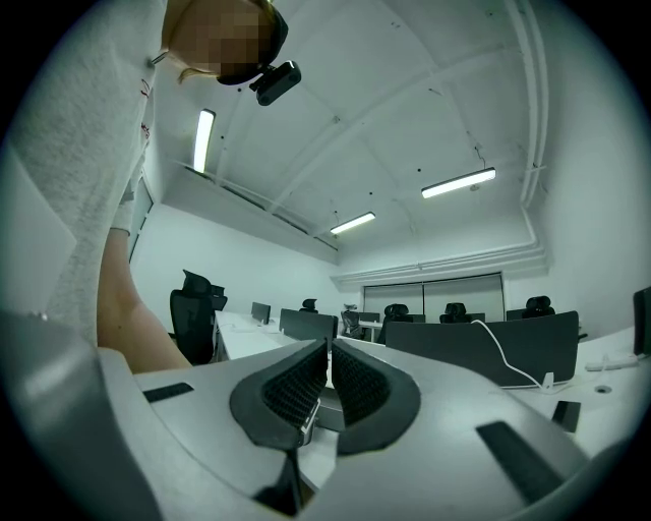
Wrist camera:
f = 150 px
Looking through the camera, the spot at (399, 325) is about 2.0 feet away.
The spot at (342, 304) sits 15.8 feet from the camera.
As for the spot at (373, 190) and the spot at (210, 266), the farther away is the spot at (373, 190).
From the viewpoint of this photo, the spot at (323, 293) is 14.4 feet away.
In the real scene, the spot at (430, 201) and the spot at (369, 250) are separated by 6.7 feet, point to point.
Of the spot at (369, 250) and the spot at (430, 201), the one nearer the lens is the spot at (430, 201).
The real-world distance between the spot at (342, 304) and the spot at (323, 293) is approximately 2.8 feet.
